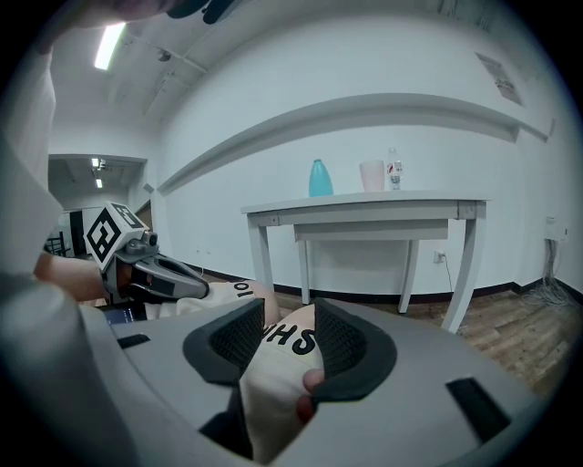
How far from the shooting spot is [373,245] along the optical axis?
2.836 feet

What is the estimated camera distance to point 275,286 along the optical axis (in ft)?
4.184

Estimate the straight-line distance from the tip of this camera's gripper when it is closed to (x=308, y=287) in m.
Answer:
1.021

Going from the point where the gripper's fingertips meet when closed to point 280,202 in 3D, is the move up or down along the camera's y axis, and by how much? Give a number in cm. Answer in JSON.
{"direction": "up", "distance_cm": 14.0}

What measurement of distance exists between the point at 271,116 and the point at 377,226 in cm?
110.2

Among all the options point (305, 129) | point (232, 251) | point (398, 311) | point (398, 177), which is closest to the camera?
point (398, 177)

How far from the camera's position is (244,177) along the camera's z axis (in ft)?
4.135

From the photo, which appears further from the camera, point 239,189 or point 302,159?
point 239,189

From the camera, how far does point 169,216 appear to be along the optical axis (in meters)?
2.158

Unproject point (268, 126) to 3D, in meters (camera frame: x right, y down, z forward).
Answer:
(-0.179, -0.885, 0.985)

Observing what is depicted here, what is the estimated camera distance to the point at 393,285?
832mm

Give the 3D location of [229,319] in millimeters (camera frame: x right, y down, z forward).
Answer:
(-32, 47, 63)

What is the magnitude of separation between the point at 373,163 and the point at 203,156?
1734 mm

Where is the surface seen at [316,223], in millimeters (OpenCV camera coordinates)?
(80, -26, 406)

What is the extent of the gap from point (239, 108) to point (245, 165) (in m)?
0.563

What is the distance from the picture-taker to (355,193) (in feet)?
1.057

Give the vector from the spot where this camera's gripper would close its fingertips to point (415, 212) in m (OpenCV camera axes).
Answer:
(0.342, -0.103, 0.182)

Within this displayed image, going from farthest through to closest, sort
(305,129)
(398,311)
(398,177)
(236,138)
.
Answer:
(236,138) > (305,129) > (398,311) > (398,177)

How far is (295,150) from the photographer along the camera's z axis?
1.011m

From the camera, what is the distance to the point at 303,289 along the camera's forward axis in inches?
40.72

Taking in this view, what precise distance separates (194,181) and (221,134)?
0.880m

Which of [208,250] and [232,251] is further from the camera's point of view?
[208,250]

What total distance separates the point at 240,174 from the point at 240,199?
9.84 inches

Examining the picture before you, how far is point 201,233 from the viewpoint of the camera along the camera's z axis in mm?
1688

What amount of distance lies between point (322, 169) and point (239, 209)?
3.623 ft

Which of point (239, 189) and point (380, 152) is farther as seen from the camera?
point (239, 189)

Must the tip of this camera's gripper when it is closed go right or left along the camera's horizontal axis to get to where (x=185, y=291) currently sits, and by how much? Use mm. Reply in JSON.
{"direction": "left", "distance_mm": 138}
